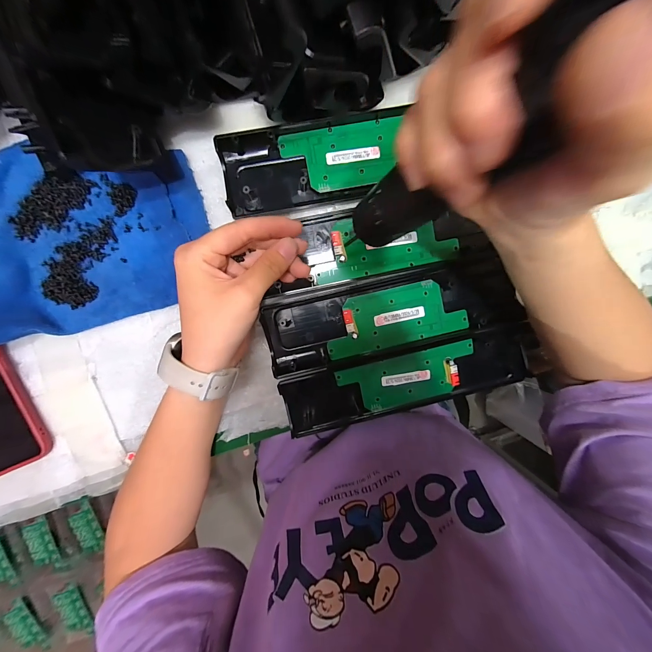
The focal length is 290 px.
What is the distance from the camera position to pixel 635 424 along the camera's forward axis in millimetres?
207

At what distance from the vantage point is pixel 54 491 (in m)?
0.287

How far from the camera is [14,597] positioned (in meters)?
0.607

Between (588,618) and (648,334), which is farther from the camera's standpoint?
(648,334)

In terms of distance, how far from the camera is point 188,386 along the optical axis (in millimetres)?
205

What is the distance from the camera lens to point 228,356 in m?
0.211

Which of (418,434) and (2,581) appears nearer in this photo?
(418,434)

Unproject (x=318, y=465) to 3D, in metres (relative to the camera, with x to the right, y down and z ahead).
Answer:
(-0.007, 0.140, 0.289)

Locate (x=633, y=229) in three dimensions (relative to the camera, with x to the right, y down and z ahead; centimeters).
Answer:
(31.2, -9.8, 29.3)

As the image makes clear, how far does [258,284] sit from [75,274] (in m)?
0.193

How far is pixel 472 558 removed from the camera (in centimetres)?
17.8

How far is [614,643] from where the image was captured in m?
0.141

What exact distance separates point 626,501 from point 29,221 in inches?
19.91

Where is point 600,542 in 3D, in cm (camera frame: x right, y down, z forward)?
(18.0, 14.2, 18.9)

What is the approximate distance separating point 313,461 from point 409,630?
5.87 inches

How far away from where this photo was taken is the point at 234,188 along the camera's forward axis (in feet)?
0.872

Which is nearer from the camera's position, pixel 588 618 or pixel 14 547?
pixel 588 618

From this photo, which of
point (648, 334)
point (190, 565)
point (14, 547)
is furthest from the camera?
point (14, 547)

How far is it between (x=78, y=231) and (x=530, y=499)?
0.437 m

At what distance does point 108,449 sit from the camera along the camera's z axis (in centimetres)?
28.3

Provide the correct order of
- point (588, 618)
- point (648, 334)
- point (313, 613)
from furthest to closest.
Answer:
point (648, 334), point (313, 613), point (588, 618)

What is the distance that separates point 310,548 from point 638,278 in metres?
0.408

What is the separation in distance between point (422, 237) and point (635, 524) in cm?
24.8
